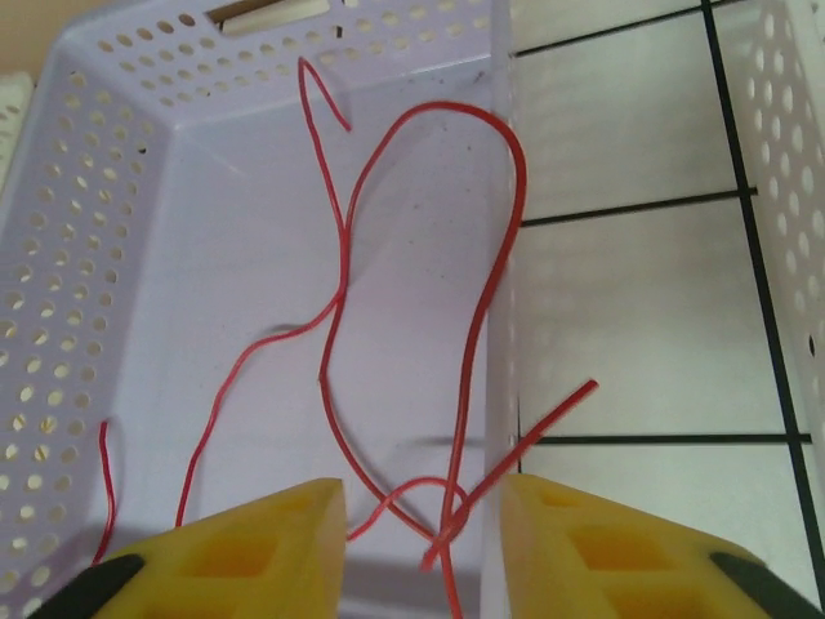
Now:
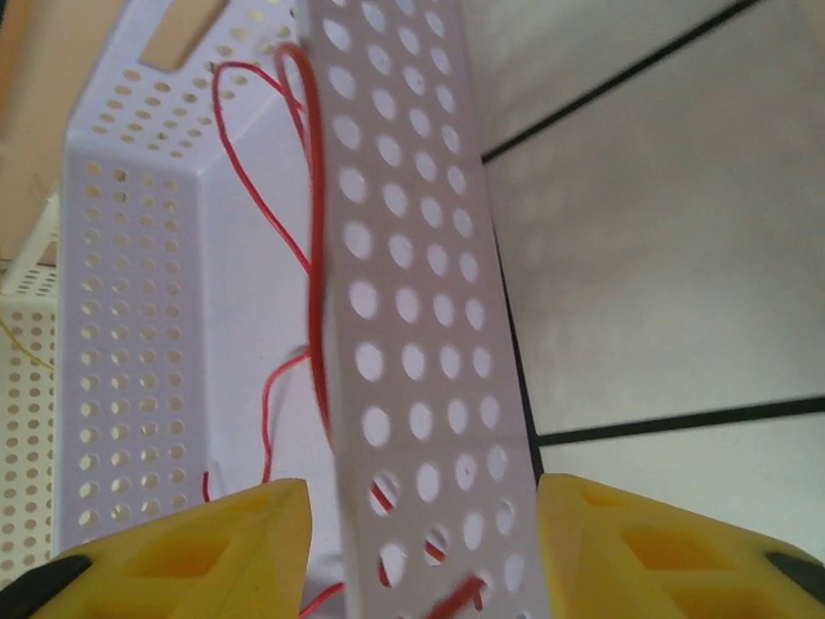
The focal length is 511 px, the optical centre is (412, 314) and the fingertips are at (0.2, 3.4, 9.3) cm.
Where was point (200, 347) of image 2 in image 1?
[132, 298]
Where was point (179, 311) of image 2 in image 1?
[122, 256]
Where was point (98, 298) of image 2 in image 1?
[47, 212]
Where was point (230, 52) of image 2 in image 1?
[291, 45]
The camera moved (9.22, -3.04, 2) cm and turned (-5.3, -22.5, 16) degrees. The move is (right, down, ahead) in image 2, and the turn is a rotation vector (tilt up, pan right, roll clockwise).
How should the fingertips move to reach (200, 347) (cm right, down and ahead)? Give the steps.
In image 1: (132, 298)
Lens distortion: small
Corrected for the turn = (132, 298) rotated by (5.3, 22.5, -16) degrees = (353, 298)
Disparity in x = 353 − 200 = 153 px
Pixels from centre = 353 − 412 = -59 px
Depth = (focal length × move right − pixels from centre × move ahead) ÷ disparity = (511 × 9.22 − (-59) × 2) ÷ 153 = (4711.42 − (-118)) ÷ 153 = 4829.42 ÷ 153 = 31.6 cm
Right of the camera = (x − centre x) × depth ÷ focal length = (200 − 412) × 31.6 ÷ 511 = -13.1 cm
Down from the camera = (y − centre y) × depth ÷ focal length = (347 − 314) × 31.6 ÷ 511 = 2.0 cm
Offset = (right, down, depth) − fingertips = (-13.1, 2.0, 31.6) − (0.2, 3.4, 9.3) = (-13.3, -1.4, 22.3) cm
Between the fingers? no
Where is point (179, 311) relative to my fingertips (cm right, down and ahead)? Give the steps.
In image 1: (122, 256)
Lens distortion: small
Corrected for the turn = (122, 256) rotated by (5.3, 22.5, -16) degrees = (335, 265)
Disparity in x = 335 − 179 = 156 px
Pixels from centre = 335 − 412 = -77 px
Depth = (focal length × move right − pixels from centre × move ahead) ÷ disparity = (511 × 9.22 − (-77) × 2) ÷ 156 = (4711.42 − (-154)) ÷ 156 = 4865.42 ÷ 156 = 31.2 cm
Right of the camera = (x − centre x) × depth ÷ focal length = (179 − 412) × 31.2 ÷ 511 = -14.2 cm
Down from the camera = (y − centre y) × depth ÷ focal length = (311 − 314) × 31.2 ÷ 511 = -0.2 cm
Offset = (right, down, depth) − fingertips = (-14.2, -0.2, 31.2) − (0.2, 3.4, 9.3) = (-14.4, -3.6, 21.9) cm
Between the fingers? no
